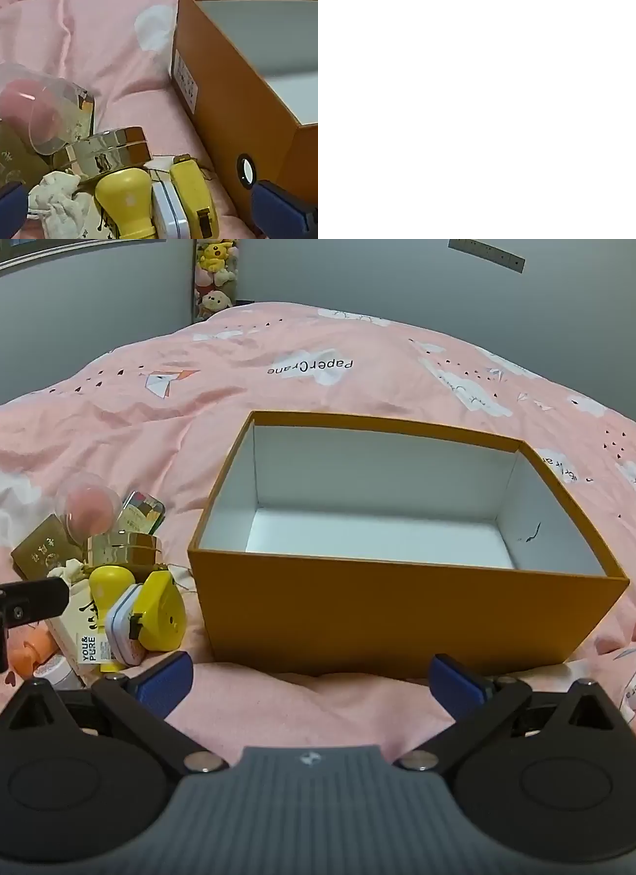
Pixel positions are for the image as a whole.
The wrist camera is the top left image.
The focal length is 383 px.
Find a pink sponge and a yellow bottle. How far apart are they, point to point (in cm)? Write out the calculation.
Pink sponge: pixel (35, 111), depth ≈ 27.1 cm
Yellow bottle: pixel (132, 214), depth ≈ 24.1 cm
Gap in the image plane ≈ 9.6 cm
Depth gap = 27.1 − 24.1 = 3.0 cm
Total distance = √(gap in the image plane² + depth gap²) = √(9.6² + 3.0²) = 10.1 cm
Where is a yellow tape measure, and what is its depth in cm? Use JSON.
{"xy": [196, 198], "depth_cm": 23.8}
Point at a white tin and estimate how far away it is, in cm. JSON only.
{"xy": [170, 226], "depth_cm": 22.2}
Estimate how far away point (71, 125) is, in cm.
32.2
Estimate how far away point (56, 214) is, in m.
0.225
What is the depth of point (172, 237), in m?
0.221
